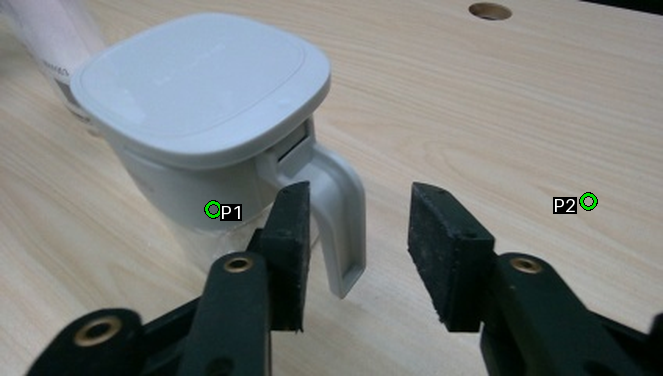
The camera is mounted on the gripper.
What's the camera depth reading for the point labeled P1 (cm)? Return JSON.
{"estimate_cm": 12.5}
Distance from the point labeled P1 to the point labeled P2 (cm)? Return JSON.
{"estimate_cm": 23.5}
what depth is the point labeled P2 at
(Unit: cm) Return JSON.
{"estimate_cm": 22.3}
